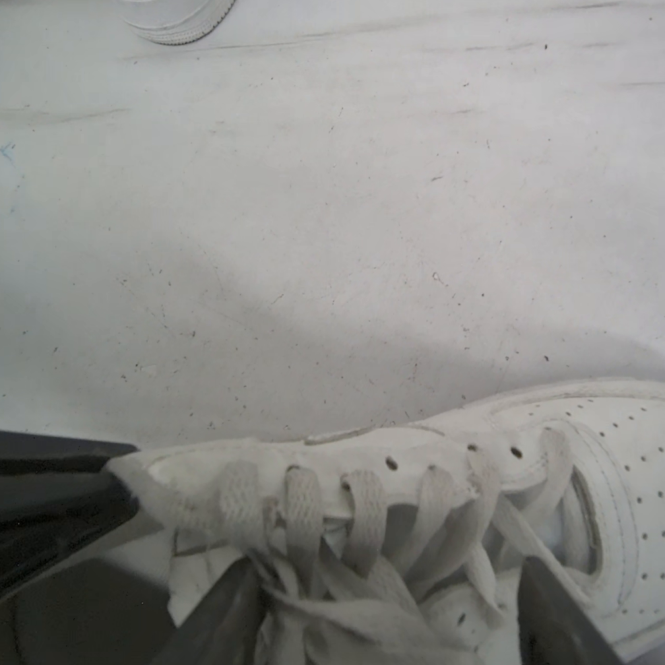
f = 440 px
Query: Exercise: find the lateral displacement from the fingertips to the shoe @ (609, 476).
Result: 71mm to the right
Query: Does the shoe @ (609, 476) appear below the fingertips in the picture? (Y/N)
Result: N
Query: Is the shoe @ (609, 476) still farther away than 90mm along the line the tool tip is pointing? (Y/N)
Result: N
